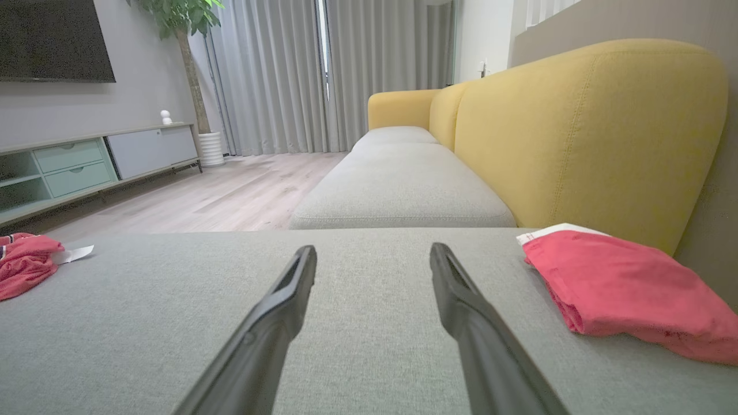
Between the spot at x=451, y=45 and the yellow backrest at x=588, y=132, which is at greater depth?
the spot at x=451, y=45
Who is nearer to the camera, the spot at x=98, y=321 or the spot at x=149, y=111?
the spot at x=98, y=321
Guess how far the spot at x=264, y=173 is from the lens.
around 2.74m
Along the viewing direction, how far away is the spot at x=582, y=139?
around 0.52m
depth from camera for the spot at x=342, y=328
around 0.27m
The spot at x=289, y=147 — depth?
around 3.77m
